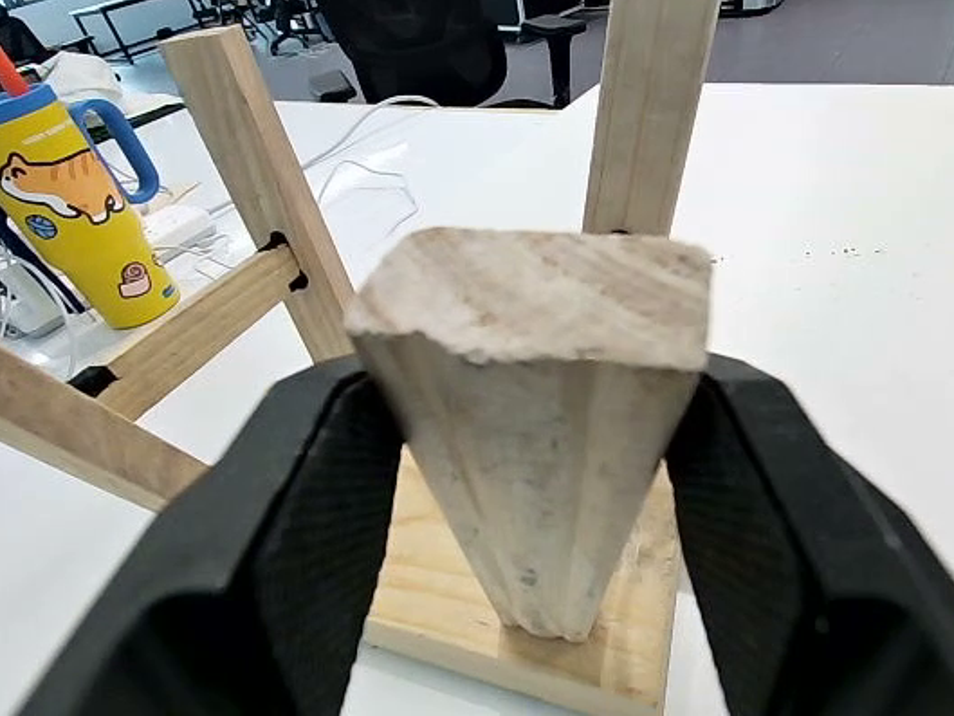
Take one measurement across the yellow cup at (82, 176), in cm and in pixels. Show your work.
Physical size ~ 13.6 cm
Edge pixels: (18, 229), (134, 135)
Size in pixels = sqrt((134 - 18)**2 + (229 - 135)**2) = 149 px
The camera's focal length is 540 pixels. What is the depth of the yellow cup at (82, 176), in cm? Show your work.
Distance from the camera = focal length * physical size / size in pixels = 540 * 13.6 / 149 = 49.3 cm
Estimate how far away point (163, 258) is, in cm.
61.8
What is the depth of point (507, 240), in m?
0.077
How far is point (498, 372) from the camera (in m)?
0.066
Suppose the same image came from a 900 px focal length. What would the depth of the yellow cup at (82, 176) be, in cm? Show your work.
Distance from the camera = focal length * physical size / size in pixels = 900 * 13.6 / 149 = 82.1 cm
